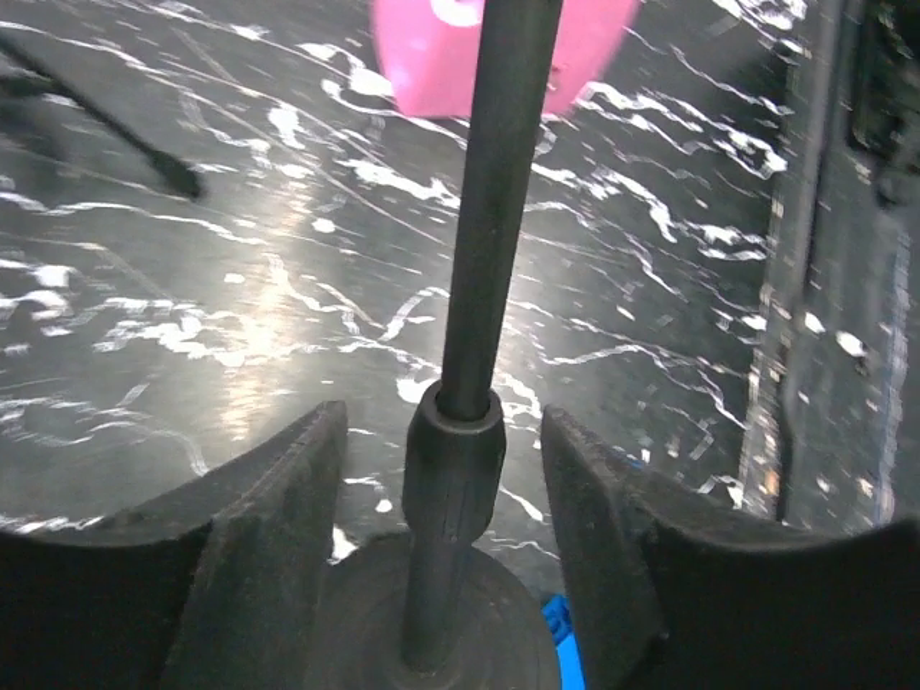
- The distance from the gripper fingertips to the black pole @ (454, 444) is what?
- It measures 1.5 in.
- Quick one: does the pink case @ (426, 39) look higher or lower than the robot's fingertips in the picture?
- The pink case @ (426, 39) is higher in the picture.
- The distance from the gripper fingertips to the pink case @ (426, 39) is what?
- It measures 7.4 in.
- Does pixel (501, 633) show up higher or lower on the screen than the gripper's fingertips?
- In the picture, pixel (501, 633) appears lower than the gripper's fingertips.
